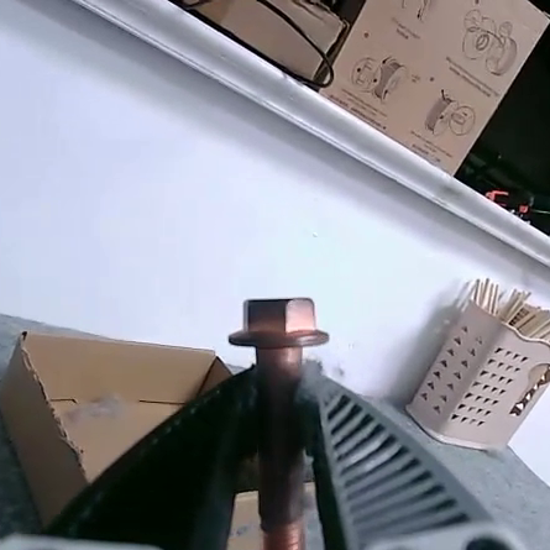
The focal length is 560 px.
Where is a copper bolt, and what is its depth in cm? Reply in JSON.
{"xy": [279, 326], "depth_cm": 11.9}
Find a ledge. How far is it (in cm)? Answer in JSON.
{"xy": [165, 25], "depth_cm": 38.0}
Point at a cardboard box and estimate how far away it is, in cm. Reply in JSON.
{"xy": [425, 68], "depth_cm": 55.9}
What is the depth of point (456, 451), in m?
0.65
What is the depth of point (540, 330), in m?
0.67
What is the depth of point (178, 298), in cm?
51.4
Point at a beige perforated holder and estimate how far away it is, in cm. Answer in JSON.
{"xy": [488, 376], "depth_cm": 65.4}
